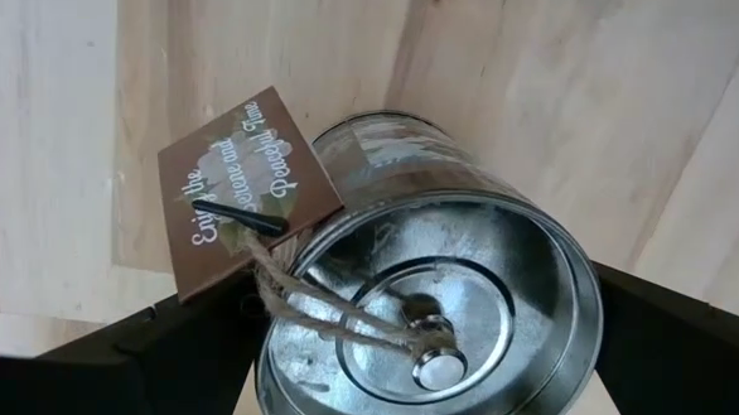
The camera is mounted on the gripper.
How far does point [204, 237] lie from the point of view of this shot in centimetres? Format: JSON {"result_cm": 8.4}
Next, the distance between point [626, 278] and point [168, 126]. [centimetres] Format: JSON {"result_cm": 14.9}
Could you figure out which of point [133, 163] and point [384, 360] is farther away? Format: JSON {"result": "point [133, 163]"}
Please tell me the depth of point [491, 329] as seen from the camera. [centimetres] Format: JSON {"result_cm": 9.3}
From where the camera sits, does point [704, 331] lie nearer than point [626, 278]? Format: JSON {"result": true}
Let me know the depth of point [168, 126]. [centimetres] Format: JSON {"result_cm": 14.8}
